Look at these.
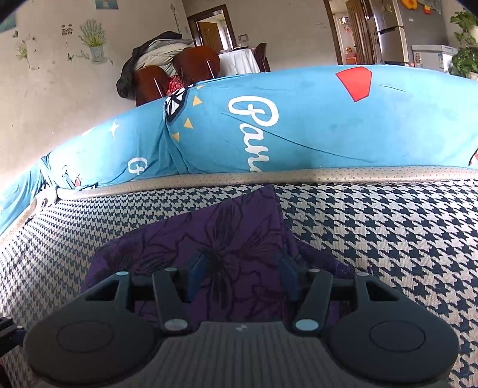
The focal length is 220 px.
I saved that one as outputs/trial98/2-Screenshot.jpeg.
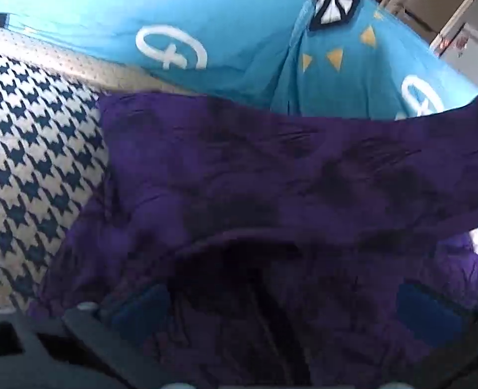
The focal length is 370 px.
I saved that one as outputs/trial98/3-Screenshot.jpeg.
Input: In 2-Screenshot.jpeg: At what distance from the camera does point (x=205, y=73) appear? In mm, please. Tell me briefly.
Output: Maybe 1391mm.
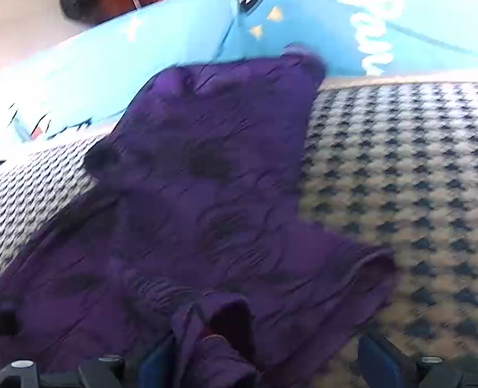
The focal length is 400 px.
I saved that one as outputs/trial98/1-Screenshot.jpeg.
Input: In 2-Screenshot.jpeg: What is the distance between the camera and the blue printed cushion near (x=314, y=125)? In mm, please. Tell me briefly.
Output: Estimated at 316mm.
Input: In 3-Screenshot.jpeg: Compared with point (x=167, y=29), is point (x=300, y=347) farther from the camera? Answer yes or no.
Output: no
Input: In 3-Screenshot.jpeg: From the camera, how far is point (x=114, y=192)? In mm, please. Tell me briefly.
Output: It's about 253mm away.
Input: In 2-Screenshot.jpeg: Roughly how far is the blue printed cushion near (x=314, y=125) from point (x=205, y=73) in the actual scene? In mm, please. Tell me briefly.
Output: Best guess: 1420mm.
